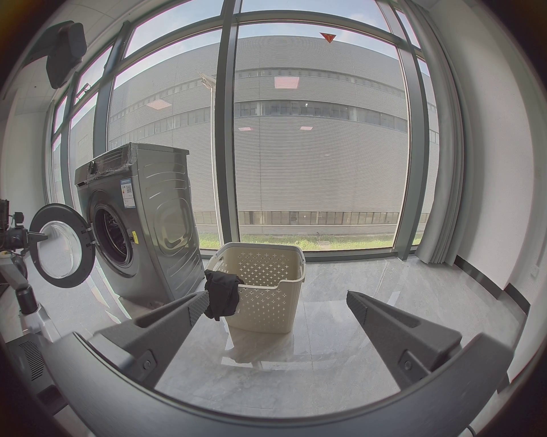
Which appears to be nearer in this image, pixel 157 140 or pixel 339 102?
pixel 339 102

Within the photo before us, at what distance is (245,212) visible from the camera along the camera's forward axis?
109.0cm

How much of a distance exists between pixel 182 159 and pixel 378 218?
4.849 feet

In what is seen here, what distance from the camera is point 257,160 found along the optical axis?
37.93 inches

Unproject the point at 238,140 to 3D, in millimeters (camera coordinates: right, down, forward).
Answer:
(-236, -525, 916)

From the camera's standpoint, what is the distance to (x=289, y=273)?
2.377 ft

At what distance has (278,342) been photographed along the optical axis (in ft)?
1.771

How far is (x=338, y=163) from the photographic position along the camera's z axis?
963 millimetres

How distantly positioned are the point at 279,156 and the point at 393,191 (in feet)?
3.203

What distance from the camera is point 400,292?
2.383 feet

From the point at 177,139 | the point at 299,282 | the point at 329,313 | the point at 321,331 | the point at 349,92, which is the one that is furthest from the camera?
the point at 177,139

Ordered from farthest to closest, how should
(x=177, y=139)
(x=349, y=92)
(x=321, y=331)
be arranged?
(x=177, y=139) → (x=349, y=92) → (x=321, y=331)

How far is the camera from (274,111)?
84.7 centimetres

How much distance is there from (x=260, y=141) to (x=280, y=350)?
117.0 cm

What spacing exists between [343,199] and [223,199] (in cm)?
86.3

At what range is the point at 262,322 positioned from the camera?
0.556m

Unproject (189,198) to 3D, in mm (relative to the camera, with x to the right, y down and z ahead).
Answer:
(-491, -117, 788)

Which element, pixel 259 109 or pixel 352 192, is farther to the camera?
pixel 352 192

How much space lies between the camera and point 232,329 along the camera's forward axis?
600 millimetres

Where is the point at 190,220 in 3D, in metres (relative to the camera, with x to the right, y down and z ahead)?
(-0.492, 0.011, 0.809)

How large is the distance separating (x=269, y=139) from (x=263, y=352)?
117.8 centimetres

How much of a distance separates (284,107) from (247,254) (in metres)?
0.946

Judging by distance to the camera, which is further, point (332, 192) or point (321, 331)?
point (332, 192)
